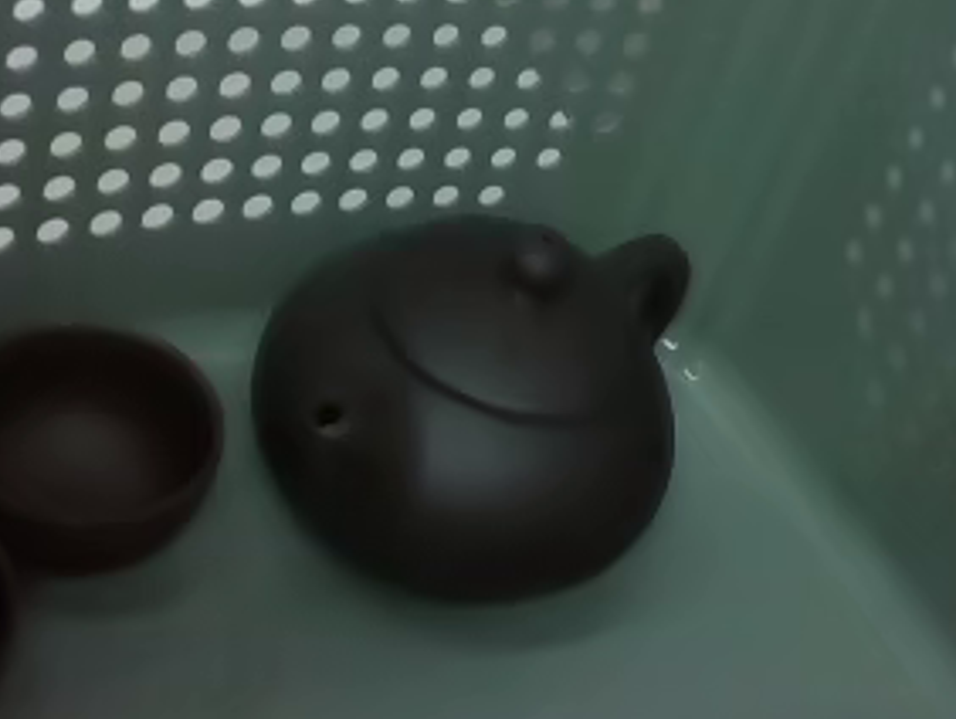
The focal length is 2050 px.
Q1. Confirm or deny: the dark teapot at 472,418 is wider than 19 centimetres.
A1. no

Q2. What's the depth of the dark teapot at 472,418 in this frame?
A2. approx. 35.8 centimetres

